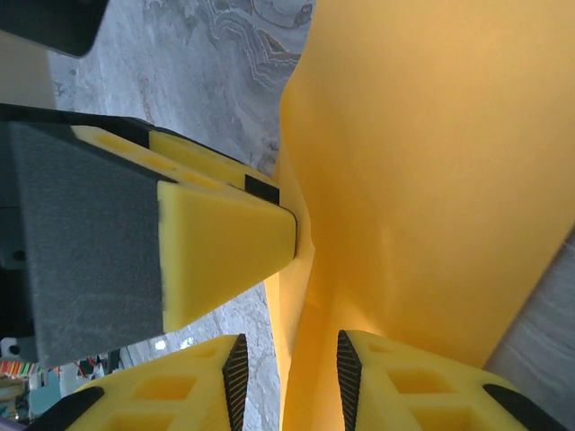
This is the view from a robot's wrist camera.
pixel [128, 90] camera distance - 29.5 centimetres
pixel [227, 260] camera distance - 8.6 centimetres
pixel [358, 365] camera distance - 7.3 centimetres
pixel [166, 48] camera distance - 22.5 centimetres
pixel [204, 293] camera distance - 8.3 centimetres
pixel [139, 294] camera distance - 7.9 centimetres
